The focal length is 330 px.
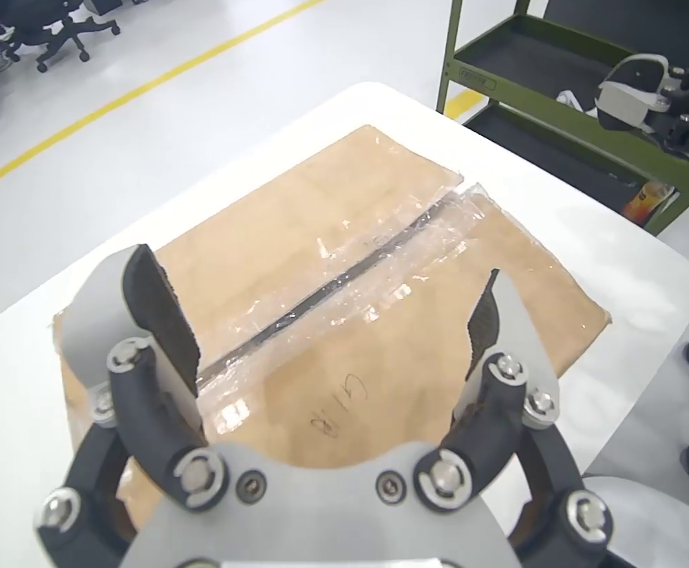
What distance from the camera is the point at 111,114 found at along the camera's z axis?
5.328 ft

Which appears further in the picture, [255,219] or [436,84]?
[436,84]

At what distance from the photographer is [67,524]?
61 mm

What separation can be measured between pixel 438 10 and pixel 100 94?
211.7 centimetres

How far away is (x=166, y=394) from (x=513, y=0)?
9.125ft

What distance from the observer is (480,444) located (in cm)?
7.2

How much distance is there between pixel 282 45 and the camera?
1804mm

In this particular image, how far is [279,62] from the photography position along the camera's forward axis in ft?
5.648

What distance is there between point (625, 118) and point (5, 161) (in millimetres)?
2470

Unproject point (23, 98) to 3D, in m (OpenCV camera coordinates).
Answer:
(-2.079, -1.189, 1.788)

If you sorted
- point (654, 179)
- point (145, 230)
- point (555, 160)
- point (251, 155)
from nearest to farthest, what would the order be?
point (145, 230)
point (251, 155)
point (654, 179)
point (555, 160)

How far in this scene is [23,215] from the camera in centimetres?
132.4

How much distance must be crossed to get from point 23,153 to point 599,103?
7.812 ft

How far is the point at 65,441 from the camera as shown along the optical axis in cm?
35.2

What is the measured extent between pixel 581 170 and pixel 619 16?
471 mm

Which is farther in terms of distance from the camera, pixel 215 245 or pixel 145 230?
pixel 145 230

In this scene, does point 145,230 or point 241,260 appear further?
point 145,230

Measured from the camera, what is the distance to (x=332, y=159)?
0.281 m

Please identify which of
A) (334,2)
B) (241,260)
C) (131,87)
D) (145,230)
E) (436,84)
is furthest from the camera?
(334,2)

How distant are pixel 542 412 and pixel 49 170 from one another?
6.982ft

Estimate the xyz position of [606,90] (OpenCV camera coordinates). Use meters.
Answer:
(0.215, -0.157, 0.253)

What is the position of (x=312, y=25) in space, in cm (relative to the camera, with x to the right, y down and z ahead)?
(-19.8, -162.4, 188.9)

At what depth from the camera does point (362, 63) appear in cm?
165.5
